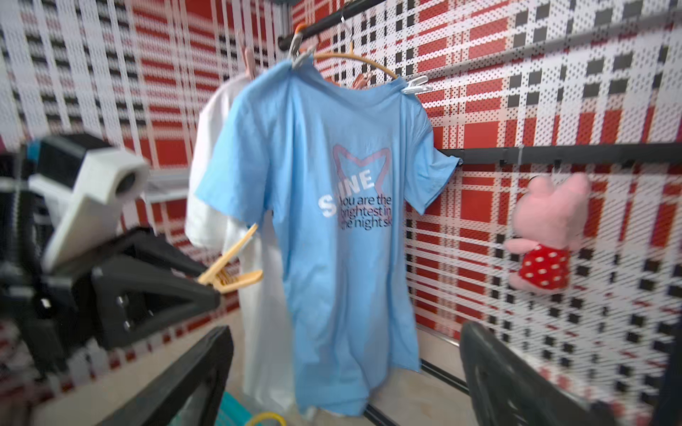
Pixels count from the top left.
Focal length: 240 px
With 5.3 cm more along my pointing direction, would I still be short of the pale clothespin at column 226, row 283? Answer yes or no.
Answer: Yes.
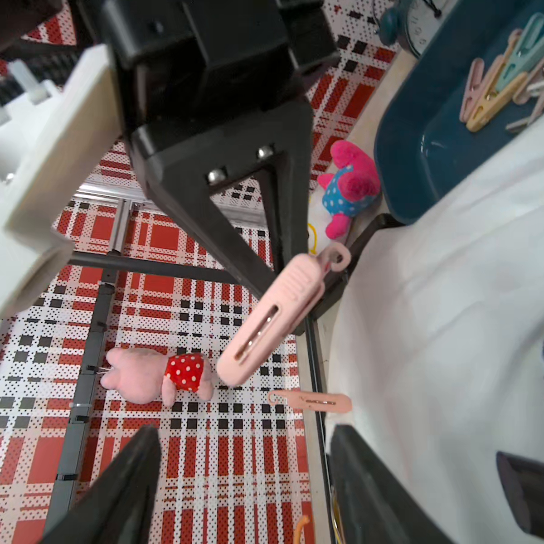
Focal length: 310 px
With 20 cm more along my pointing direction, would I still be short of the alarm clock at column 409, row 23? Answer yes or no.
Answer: Yes.
